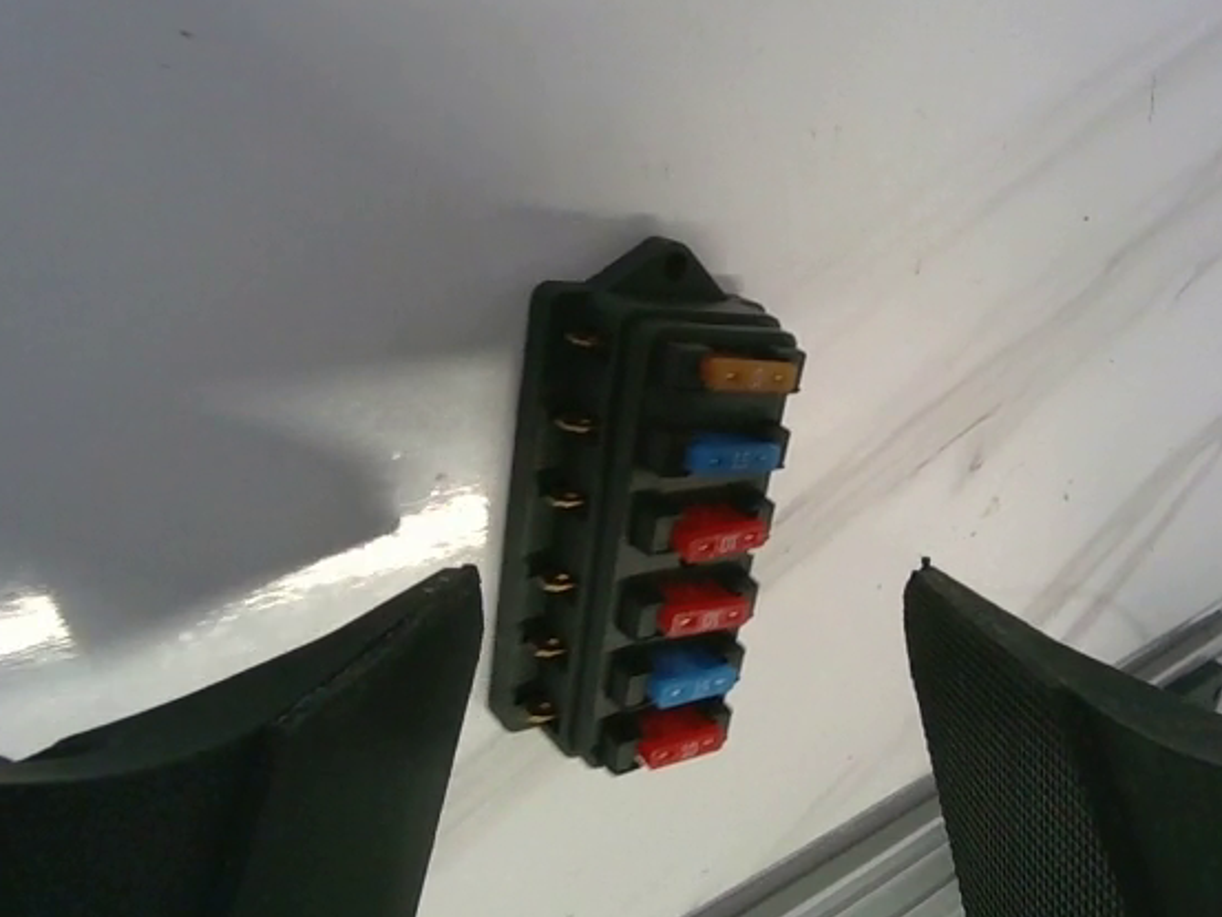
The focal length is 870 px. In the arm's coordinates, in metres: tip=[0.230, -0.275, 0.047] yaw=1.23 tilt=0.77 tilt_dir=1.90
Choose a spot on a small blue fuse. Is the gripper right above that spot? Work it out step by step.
Small blue fuse: pixel (688, 677)
Where the gripper would land: (629, 556)
Offset right in the picture ~ 0.009 m
Offset up in the picture ~ -0.028 m
Picture right, in the arm's axes = (cos(yaw), sin(yaw)) = (cos(1.23), sin(1.23)) = (0.334, 0.942)
Picture up, in the arm's axes = (-sin(yaw), cos(yaw)) = (-0.942, 0.334)
Move = offset right * picture right + offset up * picture up = 0.009 * (0.334, 0.942) + (-0.028) * (-0.942, 0.334) = (0.029, -0.001) m
Target = tip + move = (0.230, -0.275) + (0.029, -0.001) = (0.259, -0.276) m
Distance to move = sqrt(0.029**2 + (-0.001)**2) = 0.029 m
Lined up (within 0.02 m)? 0.029 >= 0.02, so no
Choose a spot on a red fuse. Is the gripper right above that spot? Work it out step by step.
Red fuse: pixel (708, 533)
Where the gripper would land: (629, 556)
Offset right in the picture ~ 0.013 m
Offset up in the picture ~ 0.003 m
Picture right, in the arm's axes = (cos(yaw), sin(yaw)) = (cos(1.23), sin(1.23)) = (0.334, 0.942)
Picture up, in the arm's axes = (-sin(yaw), cos(yaw)) = (-0.942, 0.334)
Move = offset right * picture right + offset up * picture up = 0.013 * (0.334, 0.942) + 0.003 * (-0.942, 0.334) = (0.002, 0.013) m
Target = tip + move = (0.230, -0.275) + (0.002, 0.013) = (0.232, -0.262) m
Distance to move = sqrt(0.002**2 + 0.013**2) = 0.013 m
Lined up (within 0.02 m)? 0.013 < 0.02, so yes
